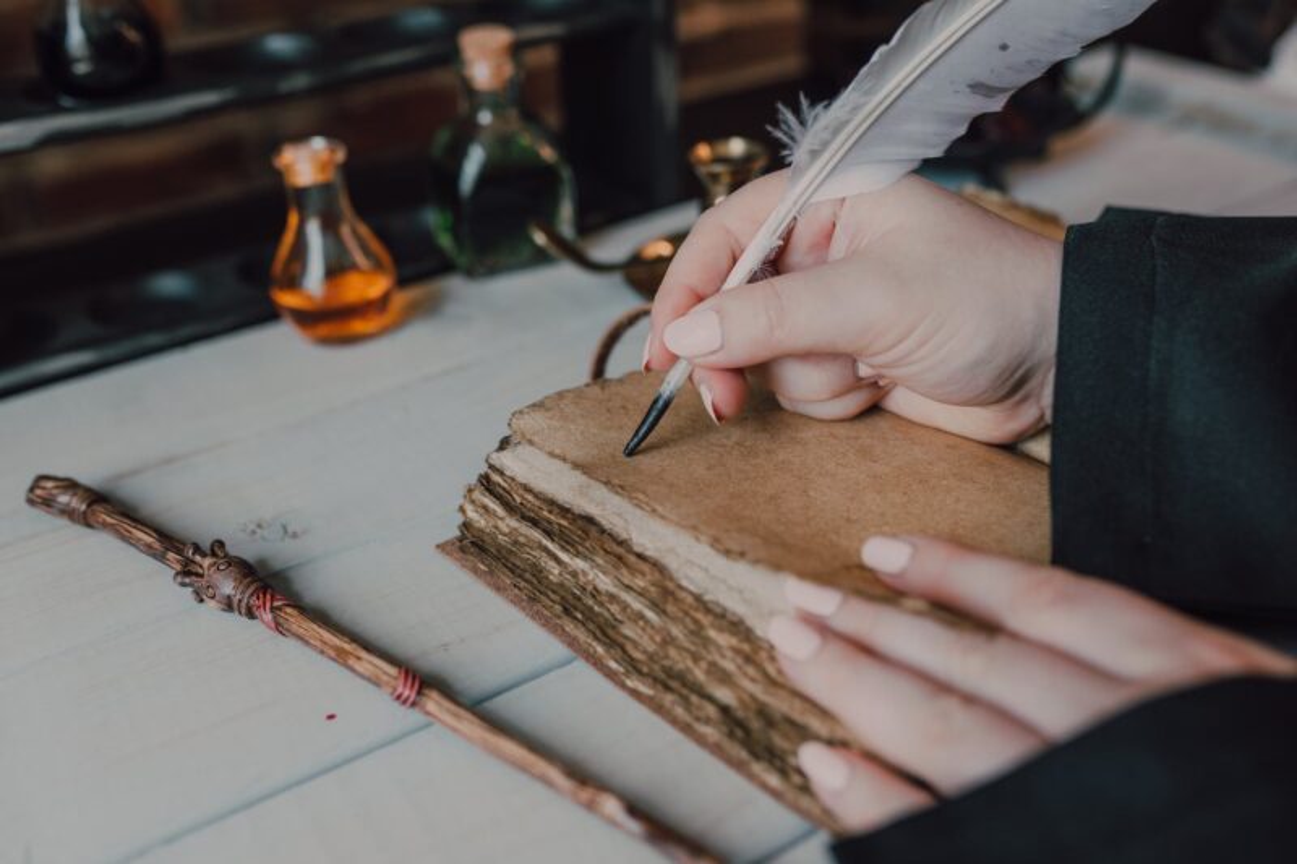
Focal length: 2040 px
Give me the width of the glass bottle seen at (496, 164), please. About 6.2cm.
How far is the glass bottle seen at (496, 164) from the open book seen at (719, 545)? It's about 36.1cm.
What distance is the brown paper page seen at (798, 477) from the camera at? Estimated at 69.3cm.
How long is the glass bottle seen at (496, 164) in actual size? Estimated 11.4cm.
Which lies at a shorter distance from the camera: the glass bottle seen at (496, 164) or the wooden wand? Should be the wooden wand.
